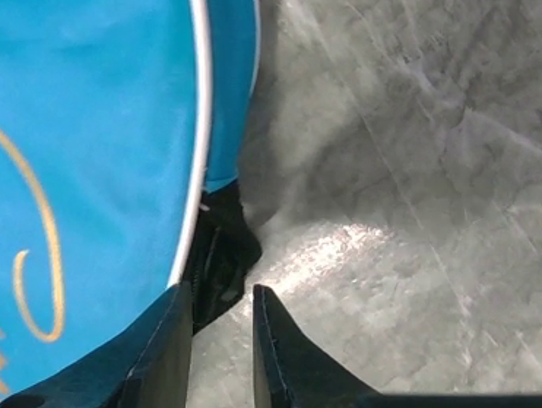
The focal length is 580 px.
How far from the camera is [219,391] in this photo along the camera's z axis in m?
0.205

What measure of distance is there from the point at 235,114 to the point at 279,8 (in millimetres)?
27

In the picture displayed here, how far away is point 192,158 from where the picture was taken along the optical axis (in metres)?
0.141

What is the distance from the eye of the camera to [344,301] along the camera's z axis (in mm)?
172

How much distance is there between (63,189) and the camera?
0.501ft

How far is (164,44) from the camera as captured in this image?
13.0 centimetres

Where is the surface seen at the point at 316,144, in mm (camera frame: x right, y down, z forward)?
(12, -16, 152)

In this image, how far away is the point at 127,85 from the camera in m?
0.137

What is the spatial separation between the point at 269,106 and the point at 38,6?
0.061 metres

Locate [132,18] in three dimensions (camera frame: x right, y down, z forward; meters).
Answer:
(-0.031, -0.042, 0.130)

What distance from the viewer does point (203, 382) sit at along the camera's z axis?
0.672 feet

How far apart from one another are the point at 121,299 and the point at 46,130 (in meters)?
0.051

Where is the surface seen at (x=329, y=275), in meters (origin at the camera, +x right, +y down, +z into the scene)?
(0.017, 0.021, 0.170)

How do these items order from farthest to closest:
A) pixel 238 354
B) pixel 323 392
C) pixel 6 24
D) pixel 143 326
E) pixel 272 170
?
pixel 238 354 → pixel 272 170 → pixel 6 24 → pixel 143 326 → pixel 323 392

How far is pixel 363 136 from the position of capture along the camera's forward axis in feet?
0.485

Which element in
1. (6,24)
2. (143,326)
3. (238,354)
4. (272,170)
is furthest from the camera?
(238,354)

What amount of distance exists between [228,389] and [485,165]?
0.118m

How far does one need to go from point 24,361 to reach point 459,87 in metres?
0.155

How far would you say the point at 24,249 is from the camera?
164 mm

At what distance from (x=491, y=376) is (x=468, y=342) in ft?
0.045

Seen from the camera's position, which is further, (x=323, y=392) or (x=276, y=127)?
(x=276, y=127)

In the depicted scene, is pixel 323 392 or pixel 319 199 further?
pixel 319 199

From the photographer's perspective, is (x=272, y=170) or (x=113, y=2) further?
(x=272, y=170)
